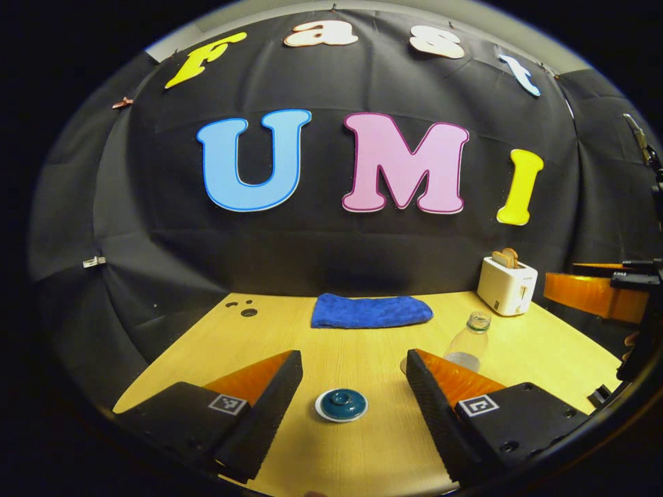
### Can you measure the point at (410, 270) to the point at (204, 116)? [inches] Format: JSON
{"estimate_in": 34.6}

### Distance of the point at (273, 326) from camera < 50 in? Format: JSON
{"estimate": true}

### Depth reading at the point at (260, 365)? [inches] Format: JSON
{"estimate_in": 4.8}

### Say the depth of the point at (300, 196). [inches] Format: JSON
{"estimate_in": 23.2}

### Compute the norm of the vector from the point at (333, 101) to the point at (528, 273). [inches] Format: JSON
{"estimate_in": 31.4}

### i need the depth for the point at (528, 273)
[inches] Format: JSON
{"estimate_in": 17.7}

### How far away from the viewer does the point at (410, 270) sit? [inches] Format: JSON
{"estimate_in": 26.2}

